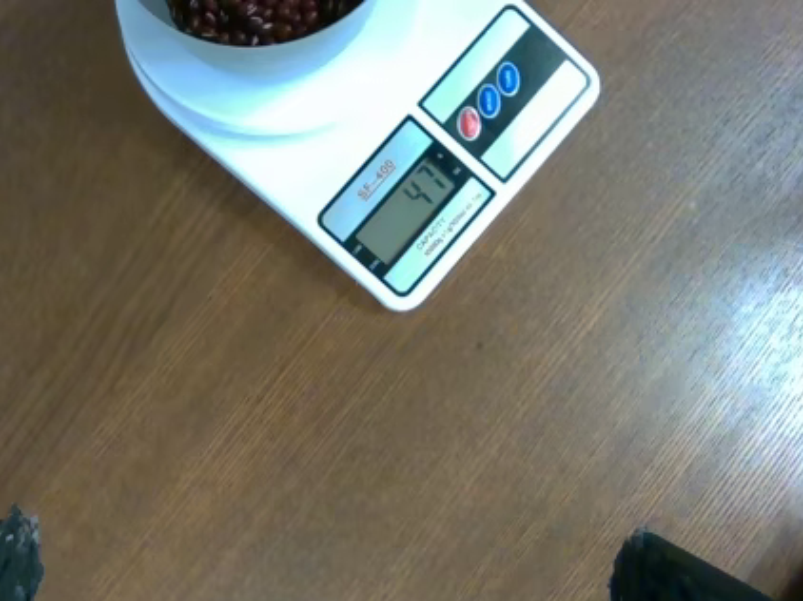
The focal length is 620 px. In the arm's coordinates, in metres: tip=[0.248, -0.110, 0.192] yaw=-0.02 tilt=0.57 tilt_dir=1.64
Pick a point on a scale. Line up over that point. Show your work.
Scale: pixel (387, 126)
Going straight down, the gripper lands at: (357, 460)
Error right in the picture ≈ 0.013 m
Error up in the picture ≈ 0.155 m
Picture right, in the arm's axes = (cos(yaw), sin(yaw)) = (cos(-0.02), sin(-0.02)) = (1.000, -0.020)
Picture up, in the arm's axes = (-sin(yaw), cos(yaw)) = (0.020, 1.000)
Move = error right × picture right + error up × picture up = 0.013 × (1.000, -0.020) + 0.155 × (0.020, 1.000) = (0.016, 0.155) m
New position = tip + move = (0.248, -0.110) + (0.016, 0.155) = (0.264, 0.045) m
Distance to move = √(0.016² + 0.155²) = 0.156 m
Already lined up (within 0.02 m)? 0.156 ≥ 0.02, so no
